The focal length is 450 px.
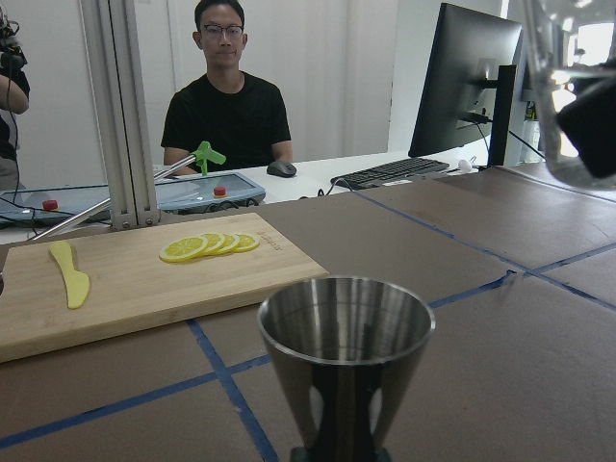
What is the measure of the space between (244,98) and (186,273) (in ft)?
4.511

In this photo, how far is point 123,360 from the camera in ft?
1.253

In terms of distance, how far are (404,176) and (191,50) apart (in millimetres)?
1670

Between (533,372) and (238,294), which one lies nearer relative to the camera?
(533,372)

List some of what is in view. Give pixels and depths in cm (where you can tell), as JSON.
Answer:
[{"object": "glass cup", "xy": [567, 87]}, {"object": "person", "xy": [229, 106], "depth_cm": 172.5}]

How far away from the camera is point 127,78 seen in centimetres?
58.8

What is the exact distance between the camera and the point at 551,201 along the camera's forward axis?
823 millimetres

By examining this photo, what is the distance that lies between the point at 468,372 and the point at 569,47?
0.311 metres

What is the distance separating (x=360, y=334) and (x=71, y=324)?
1.128 ft

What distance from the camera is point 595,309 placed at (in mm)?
467

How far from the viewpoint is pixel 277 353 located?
0.374 ft

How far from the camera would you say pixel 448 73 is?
38.63 inches

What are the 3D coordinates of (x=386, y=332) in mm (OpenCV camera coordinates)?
(25, 32, 144)

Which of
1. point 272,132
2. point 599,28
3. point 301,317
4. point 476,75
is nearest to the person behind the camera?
point 599,28

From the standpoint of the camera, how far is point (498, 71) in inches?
46.78

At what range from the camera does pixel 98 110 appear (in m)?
0.591

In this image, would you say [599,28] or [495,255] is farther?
[495,255]

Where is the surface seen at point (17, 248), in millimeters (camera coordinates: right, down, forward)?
(-363, 19, 556)
